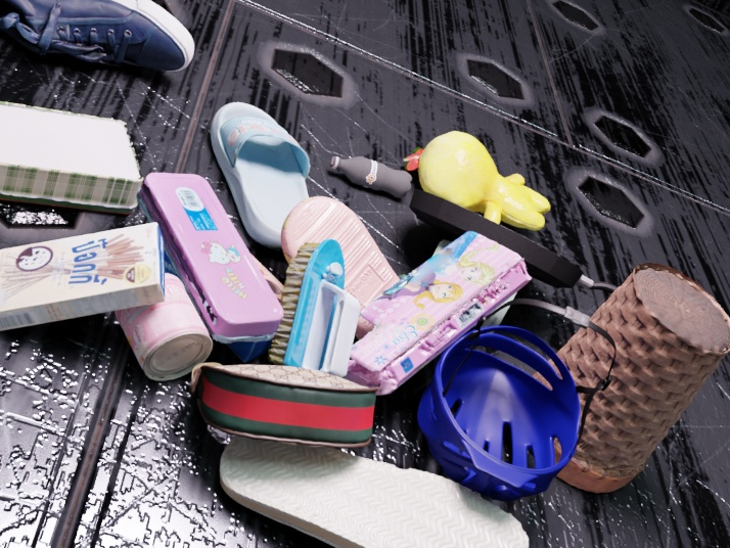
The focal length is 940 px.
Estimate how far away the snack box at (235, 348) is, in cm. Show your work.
Edge pixels: (164, 259), (280, 287)
Physical size parallel to the image plane ≈ 12.1 cm
Size in pixels = √((280 - 164)² + (287 - 259)²) = 119 px
Depth = focal length × physical size / size in pixels = 940 × 12.1 / 119 = 95.6 cm
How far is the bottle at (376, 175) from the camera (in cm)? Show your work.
Edge pixels: (331, 161), (412, 189)
Physical size parallel to the image plane ≈ 11.3 cm
Size in pixels = √((412 - 331)² + (189 - 161)²) = 86 px
Depth = focal length × physical size / size in pixels = 940 × 11.3 / 86 = 123.5 cm
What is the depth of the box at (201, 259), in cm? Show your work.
Edge pixels: (166, 172), (258, 342)
Physical size parallel to the image plane ≈ 18.8 cm
Size in pixels = √((258 - 166)² + (342 - 172)²) = 193 px
Depth = focal length × physical size / size in pixels = 940 × 18.8 / 193 = 91.6 cm
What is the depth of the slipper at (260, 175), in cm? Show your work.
Edge pixels: (222, 105), (280, 247)
Physical size parallel to the image plane ≈ 18.0 cm
Size in pixels = √((280 - 222)² + (247 - 105)²) = 153 px
Depth = focal length × physical size / size in pixels = 940 × 18.0 / 153 = 110.6 cm
